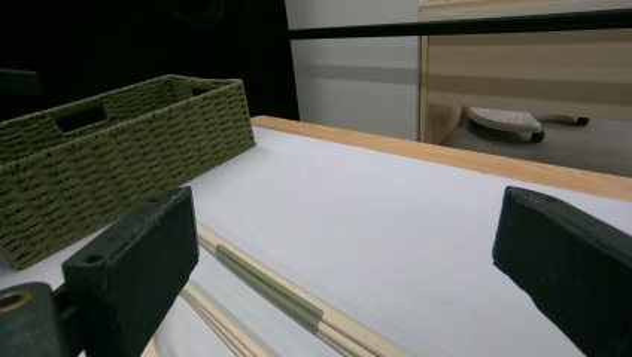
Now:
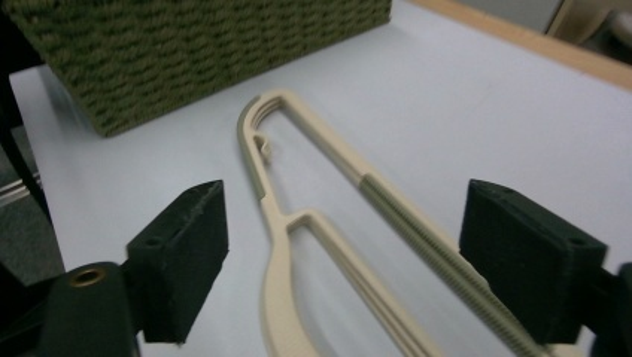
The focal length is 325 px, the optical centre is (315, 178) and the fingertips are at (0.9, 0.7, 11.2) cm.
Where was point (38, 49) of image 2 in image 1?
out of view
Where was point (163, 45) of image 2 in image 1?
[68, 191]
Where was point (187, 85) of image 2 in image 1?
[91, 217]
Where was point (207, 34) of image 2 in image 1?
[105, 178]
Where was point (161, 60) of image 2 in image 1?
[68, 201]
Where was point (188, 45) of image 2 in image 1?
[90, 188]
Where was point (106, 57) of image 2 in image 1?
[21, 207]
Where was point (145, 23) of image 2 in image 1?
[53, 178]
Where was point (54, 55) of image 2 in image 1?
out of view
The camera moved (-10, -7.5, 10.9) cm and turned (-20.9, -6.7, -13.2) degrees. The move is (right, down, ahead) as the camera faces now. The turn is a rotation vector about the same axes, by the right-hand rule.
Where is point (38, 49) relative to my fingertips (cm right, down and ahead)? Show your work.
Same point in image 1: out of view, so can't triangulate
Depth by eye ≈ 23.7 cm
Right of the camera ≈ -20.4 cm
Down from the camera ≈ -9.5 cm
From the fingertips = (right, down, depth) − fingertips = (-20.4, -9.5, 23.7) − (0.9, 0.7, 11.2) = (-21.3, -10.2, 12.5) cm
Is that point where the fingertips would close? no
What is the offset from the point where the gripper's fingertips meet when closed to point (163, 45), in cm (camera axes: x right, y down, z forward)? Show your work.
Same point in image 1: (68, 191)
Lens distortion: small
Corrected for the turn = (68, 191) rotated by (20.9, 6.7, 13.2) degrees = (123, 19)
Parallax in x = 123 − 163 = -40 px
Pixels from centre = 123 − 315 = -192 px
Depth = (focal length × move right − pixels from centre × move ahead) ÷ parallax = (325 × (-10) − (-192) × 10.9) ÷ (-40) = (-3250 − (-2092.8)) ÷ (-40) = -1157.2 ÷ (-40) = 28.9 cm
Right of the camera ≈ -13.7 cm
Down from the camera ≈ -12.0 cm
From the fingertips = (right, down, depth) − fingertips = (-13.7, -12.0, 28.9) − (0.9, 0.7, 11.2) = (-14.6, -12.7, 17.7) cm
Is that point where the fingertips would close? no
